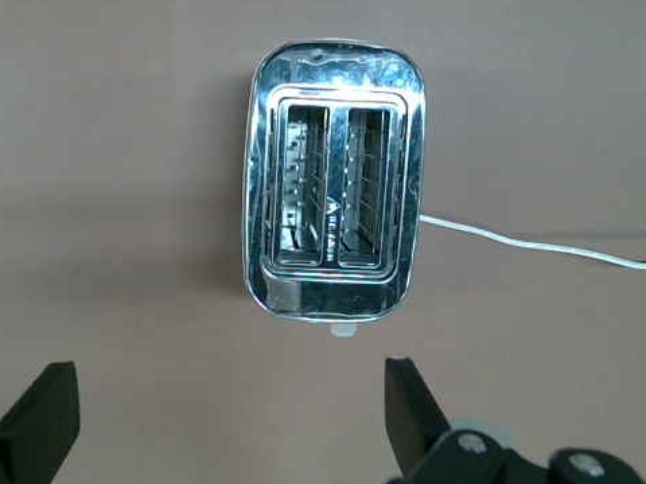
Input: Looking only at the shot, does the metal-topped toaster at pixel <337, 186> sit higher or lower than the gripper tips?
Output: higher
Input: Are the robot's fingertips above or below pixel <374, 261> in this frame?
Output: below
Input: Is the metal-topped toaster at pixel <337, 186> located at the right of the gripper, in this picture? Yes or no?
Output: yes
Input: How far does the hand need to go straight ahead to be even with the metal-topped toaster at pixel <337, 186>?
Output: about 29.8 cm
